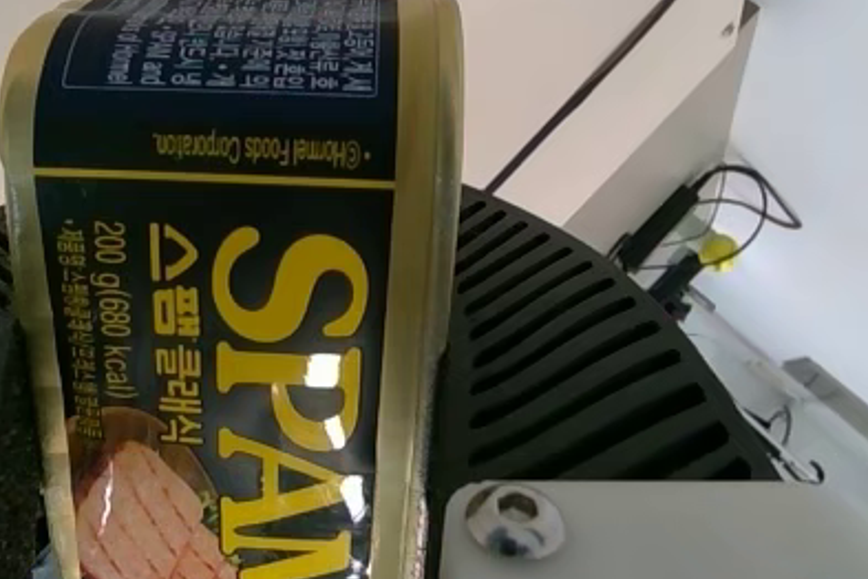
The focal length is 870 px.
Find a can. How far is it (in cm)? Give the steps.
Location: (224, 341)
Edge pixels: (43, 352), (438, 352)
Size in pixels = 438 - 43 = 395 px
True size: about 4.5 cm
Depth = focal length * true size / size in pixels = 870 * 4.5 / 395 = 9.9 cm
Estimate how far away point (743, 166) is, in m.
1.278
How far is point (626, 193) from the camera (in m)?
1.024
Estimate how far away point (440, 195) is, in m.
0.090
